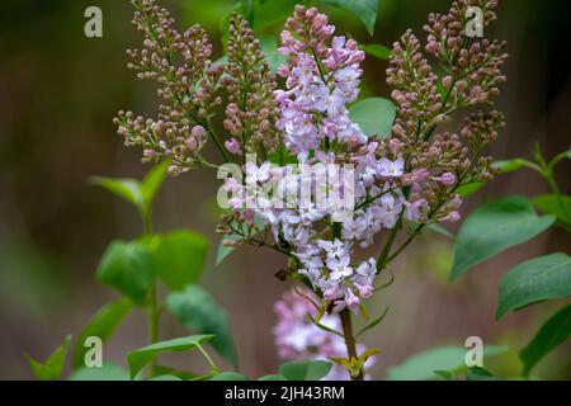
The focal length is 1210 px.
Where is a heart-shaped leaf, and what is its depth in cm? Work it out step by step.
Position in the image: (495, 231)
Opposite edges: (454, 255), (532, 209)
Apparent size = sqrt((532 - 454)**2 + (255 - 209)**2) = 91 px
True size ~ 4.6 cm
Distance = focal length * true size / apparent size = 1210 * 4.6 / 91 = 61.2 cm
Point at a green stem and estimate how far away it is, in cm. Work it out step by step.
Position in the image: (151, 300)
Opposite edges: (147, 208), (154, 374)
Apparent size = sqrt((154 - 147)**2 + (374 - 208)**2) = 166 px
True size ~ 9.5 cm
Distance = focal length * true size / apparent size = 1210 * 9.5 / 166 = 69.2 cm
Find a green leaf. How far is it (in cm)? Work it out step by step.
Position in the image: (437, 362)
Opposite edges: (388, 373), (504, 347)
Apparent size = sqrt((504 - 388)**2 + (373 - 347)**2) = 119 px
True size ~ 6.7 cm
Distance = focal length * true size / apparent size = 1210 * 6.7 / 119 = 68.1 cm
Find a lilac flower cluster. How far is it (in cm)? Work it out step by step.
Position in the image: (325, 146)
Opposite edges: (310, 9), (340, 308)
Apparent size = sqrt((340 - 310)**2 + (308 - 9)**2) = 301 px
True size ~ 12.7 cm
Distance = focal length * true size / apparent size = 1210 * 12.7 / 301 = 51.1 cm
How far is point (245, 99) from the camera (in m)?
0.524
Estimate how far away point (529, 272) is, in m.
0.577
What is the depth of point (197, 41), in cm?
52.9
